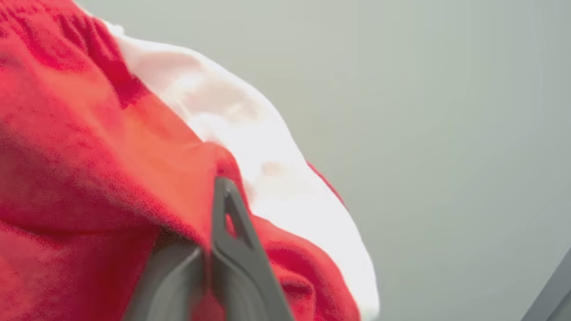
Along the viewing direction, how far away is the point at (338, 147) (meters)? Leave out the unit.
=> 0.613
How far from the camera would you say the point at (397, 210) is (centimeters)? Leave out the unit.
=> 63.2
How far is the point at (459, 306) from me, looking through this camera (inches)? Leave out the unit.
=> 26.3
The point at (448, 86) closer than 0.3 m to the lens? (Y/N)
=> N
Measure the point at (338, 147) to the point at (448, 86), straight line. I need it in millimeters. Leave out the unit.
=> 158
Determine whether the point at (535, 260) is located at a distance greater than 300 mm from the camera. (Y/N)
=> Y
